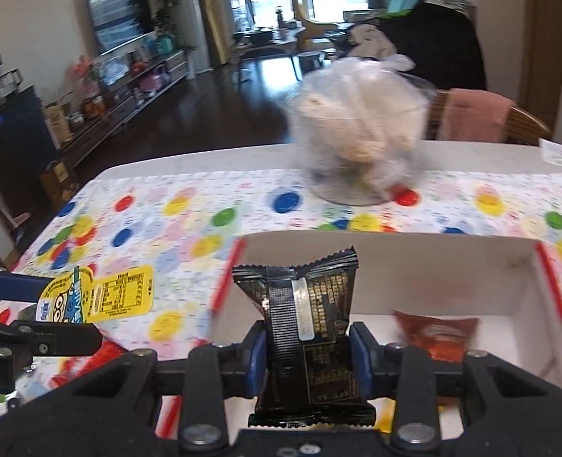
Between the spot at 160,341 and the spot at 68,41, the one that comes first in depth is the spot at 160,341.
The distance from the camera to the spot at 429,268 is 0.313 meters.
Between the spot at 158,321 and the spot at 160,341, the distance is 0.031 meters.
